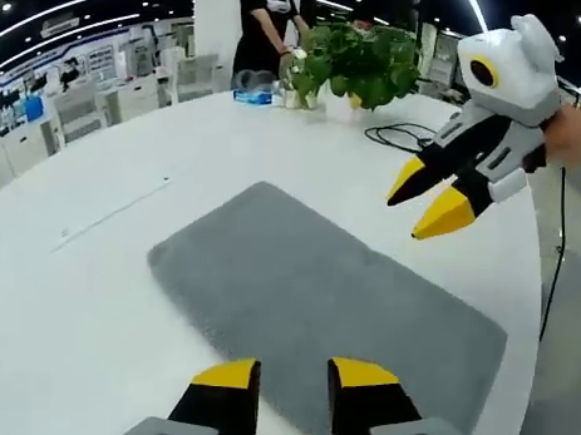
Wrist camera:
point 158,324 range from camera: 21.5 centimetres
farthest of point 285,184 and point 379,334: Point 285,184
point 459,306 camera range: 23.5 centimetres
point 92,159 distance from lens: 53.5 centimetres
